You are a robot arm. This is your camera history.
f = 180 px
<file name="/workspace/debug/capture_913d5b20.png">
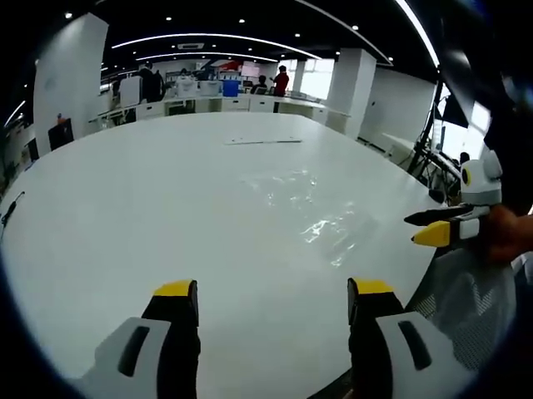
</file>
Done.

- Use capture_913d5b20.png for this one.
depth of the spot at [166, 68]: 398.8 cm
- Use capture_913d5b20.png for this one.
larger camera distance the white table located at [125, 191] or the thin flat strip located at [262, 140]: The thin flat strip
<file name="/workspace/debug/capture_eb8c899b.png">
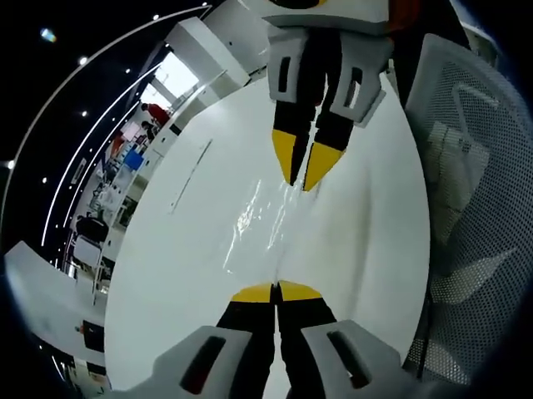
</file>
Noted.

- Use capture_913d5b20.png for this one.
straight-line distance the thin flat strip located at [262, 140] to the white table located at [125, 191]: 45.5 cm
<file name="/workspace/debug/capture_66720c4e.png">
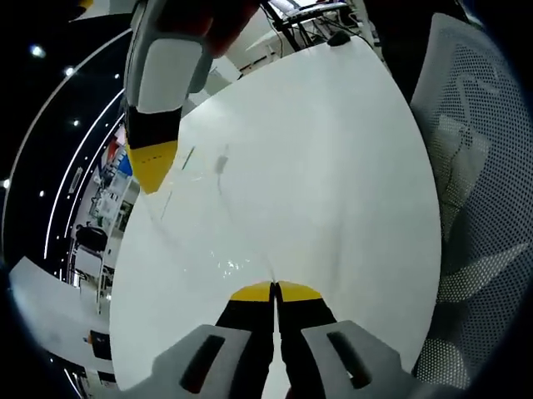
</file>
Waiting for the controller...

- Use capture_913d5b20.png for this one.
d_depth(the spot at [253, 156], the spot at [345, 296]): 28.2 cm
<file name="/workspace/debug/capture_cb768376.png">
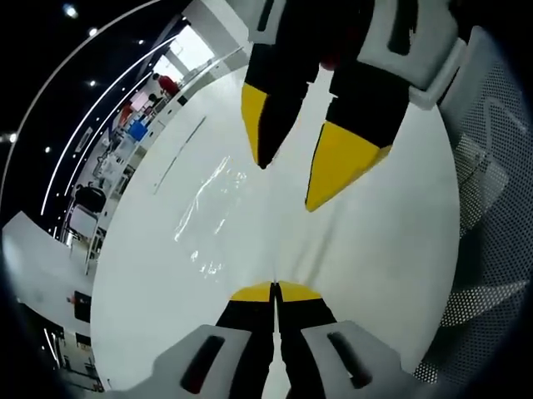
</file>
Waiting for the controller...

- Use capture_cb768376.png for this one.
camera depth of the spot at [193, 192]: 29.6 cm
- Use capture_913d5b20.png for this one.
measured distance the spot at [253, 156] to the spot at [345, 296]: 39.6 cm
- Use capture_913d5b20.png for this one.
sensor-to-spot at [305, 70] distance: 487.3 cm
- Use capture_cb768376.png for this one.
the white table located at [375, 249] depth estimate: 12.3 cm
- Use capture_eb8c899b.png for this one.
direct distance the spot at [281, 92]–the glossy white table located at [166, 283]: 43.4 cm
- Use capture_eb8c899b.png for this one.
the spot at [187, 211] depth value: 42.2 cm
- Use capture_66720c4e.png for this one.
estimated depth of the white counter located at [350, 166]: 19.7 cm
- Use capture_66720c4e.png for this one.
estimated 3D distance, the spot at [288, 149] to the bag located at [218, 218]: 16.1 cm
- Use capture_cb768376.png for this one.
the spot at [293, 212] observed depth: 18.0 cm
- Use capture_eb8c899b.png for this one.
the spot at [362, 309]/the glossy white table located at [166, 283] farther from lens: The glossy white table located at [166, 283]
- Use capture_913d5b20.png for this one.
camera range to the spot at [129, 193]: 27.1 cm
